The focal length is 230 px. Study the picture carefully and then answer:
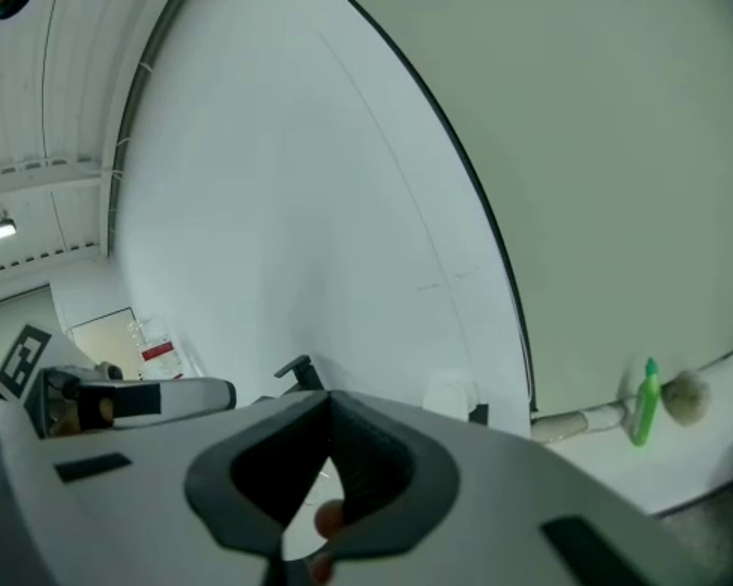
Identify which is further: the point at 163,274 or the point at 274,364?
the point at 163,274

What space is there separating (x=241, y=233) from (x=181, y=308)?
31.66 inches

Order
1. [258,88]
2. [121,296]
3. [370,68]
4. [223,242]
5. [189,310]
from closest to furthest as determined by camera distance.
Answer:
1. [370,68]
2. [258,88]
3. [223,242]
4. [189,310]
5. [121,296]

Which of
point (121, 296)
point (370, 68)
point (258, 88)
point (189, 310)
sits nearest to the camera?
point (370, 68)

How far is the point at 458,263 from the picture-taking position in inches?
14.44

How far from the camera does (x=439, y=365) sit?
43.9cm

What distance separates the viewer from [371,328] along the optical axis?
0.482 metres

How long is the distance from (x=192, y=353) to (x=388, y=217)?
4.546 ft

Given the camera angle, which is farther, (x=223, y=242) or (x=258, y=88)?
(x=223, y=242)

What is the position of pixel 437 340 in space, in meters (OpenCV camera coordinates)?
(0.135, 0.089, 0.425)

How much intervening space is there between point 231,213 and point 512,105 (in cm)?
75.5

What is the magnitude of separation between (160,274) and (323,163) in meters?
1.331

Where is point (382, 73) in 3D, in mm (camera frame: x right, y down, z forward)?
(43, -384, 301)

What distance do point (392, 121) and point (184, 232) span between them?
922 millimetres

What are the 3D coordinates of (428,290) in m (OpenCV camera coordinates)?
(0.111, -0.003, 0.405)

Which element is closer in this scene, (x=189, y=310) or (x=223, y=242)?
(x=223, y=242)

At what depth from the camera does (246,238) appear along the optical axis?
0.576 metres

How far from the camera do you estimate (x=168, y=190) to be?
0.742m

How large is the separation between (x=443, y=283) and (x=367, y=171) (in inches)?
9.52

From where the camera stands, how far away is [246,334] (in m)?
0.716

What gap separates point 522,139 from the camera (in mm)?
348

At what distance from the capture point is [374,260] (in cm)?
43.1

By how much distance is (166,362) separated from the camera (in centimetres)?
98.4
